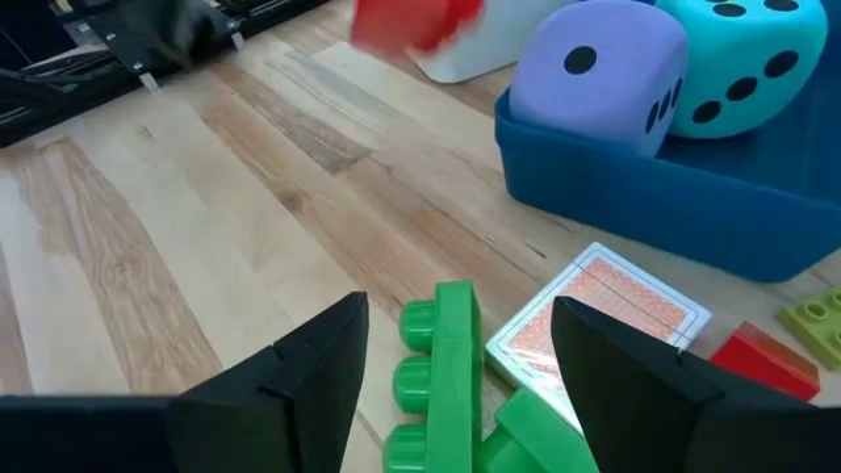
Question: left or right for the pink card
Answer: Right

Question: Compute the distance between the fingertips and the green brick at pixel (810, 317). Measure in cm.
Answer: 20.4 cm

Question: Does the end effector need a leftward or rightward shift to align with the purple die?
Answer: Right

Question: Relative to the claw's center line in the wrist camera, how far up or down is the purple die? Measure in cm.
Answer: Up: 5.9 cm

